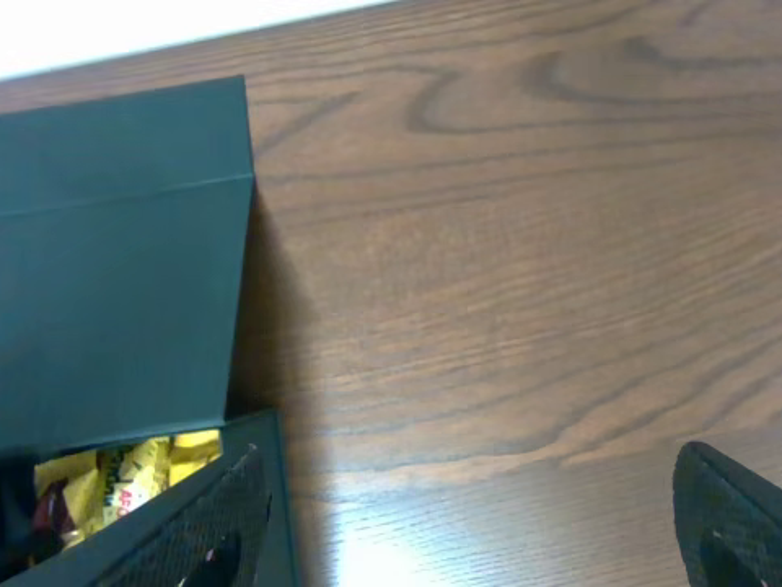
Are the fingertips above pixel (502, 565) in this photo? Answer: Yes.
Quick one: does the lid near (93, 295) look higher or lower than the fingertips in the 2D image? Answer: Higher.
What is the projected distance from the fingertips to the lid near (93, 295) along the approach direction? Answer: 22.9 centimeters.
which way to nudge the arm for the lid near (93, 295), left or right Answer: Left.
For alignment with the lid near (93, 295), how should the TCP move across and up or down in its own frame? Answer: 23.7 centimeters to the left, 7.1 centimeters down.
